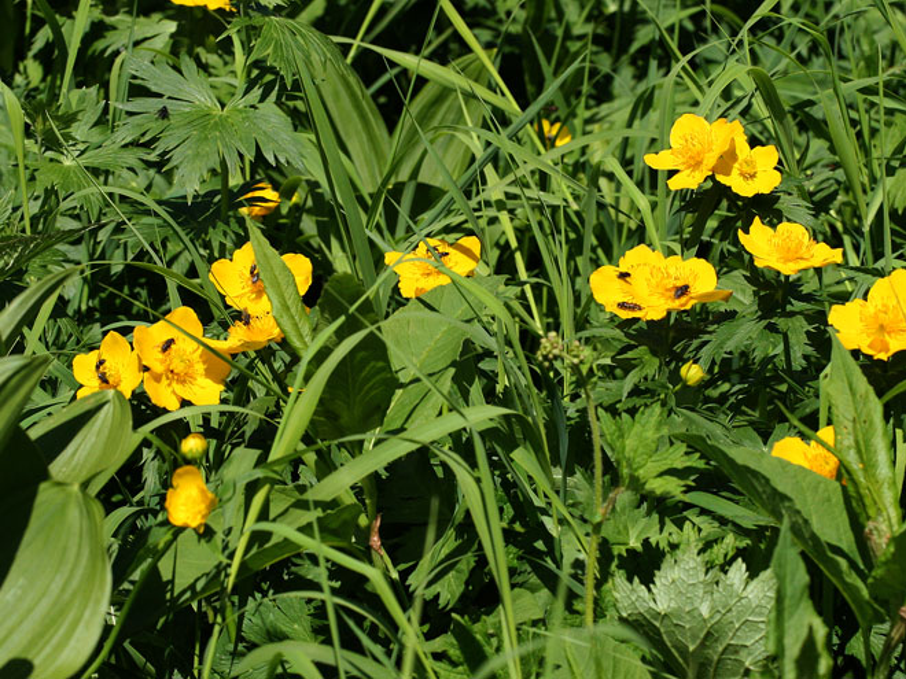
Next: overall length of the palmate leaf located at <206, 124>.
around 9.3 centimeters
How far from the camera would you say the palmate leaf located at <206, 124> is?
around 89.5 centimeters
